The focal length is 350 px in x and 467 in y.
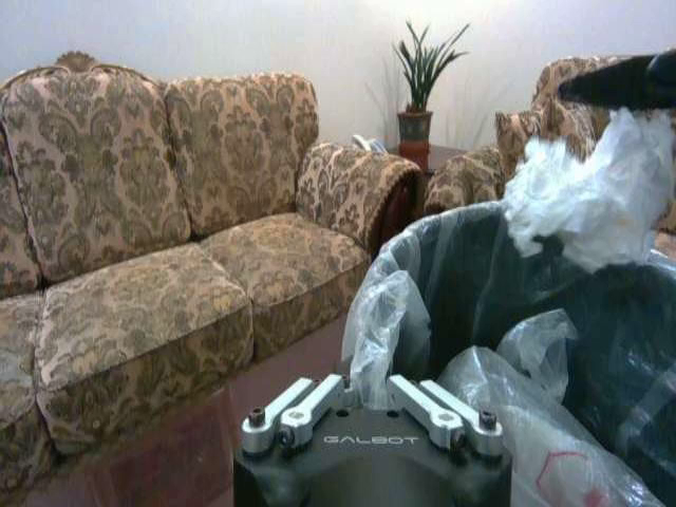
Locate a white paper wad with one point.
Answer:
(586, 190)

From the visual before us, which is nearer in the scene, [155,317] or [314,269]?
[155,317]

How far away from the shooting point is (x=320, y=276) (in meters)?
1.293

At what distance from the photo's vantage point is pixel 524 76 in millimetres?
2641

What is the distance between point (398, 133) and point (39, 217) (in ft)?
7.490

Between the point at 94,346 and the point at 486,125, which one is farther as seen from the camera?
the point at 486,125

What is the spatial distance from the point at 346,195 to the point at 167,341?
86.8 centimetres

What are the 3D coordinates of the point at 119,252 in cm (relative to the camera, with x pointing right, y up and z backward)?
(-90.9, 1.3, -140.0)

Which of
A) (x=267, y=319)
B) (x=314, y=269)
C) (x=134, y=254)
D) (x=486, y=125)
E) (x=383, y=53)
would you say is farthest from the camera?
(x=486, y=125)

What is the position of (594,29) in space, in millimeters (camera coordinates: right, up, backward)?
(1642, 1112, -2216)

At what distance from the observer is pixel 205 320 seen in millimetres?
1050

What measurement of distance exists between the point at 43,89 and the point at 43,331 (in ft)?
2.285

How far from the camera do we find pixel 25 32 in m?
1.387

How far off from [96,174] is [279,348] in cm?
89.9

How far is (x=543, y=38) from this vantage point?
249.4 centimetres

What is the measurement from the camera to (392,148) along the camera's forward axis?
8.982 feet

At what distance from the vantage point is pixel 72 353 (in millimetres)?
929

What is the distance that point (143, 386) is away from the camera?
3.159 ft
